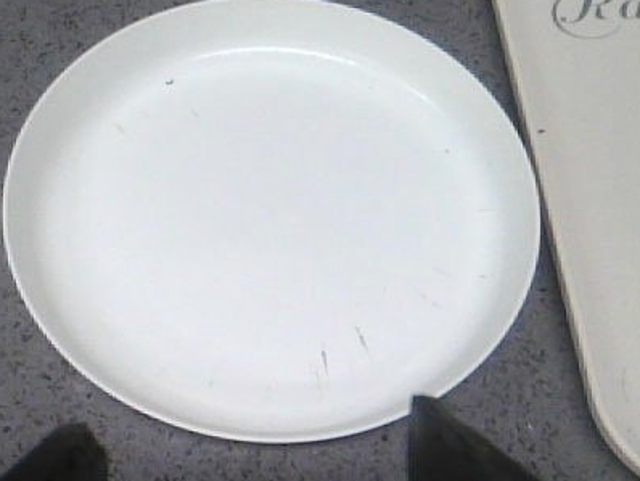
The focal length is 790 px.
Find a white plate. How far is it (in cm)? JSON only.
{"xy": [272, 205], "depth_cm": 29.3}
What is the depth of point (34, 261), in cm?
26.7
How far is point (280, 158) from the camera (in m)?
0.303
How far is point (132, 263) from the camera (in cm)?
27.9
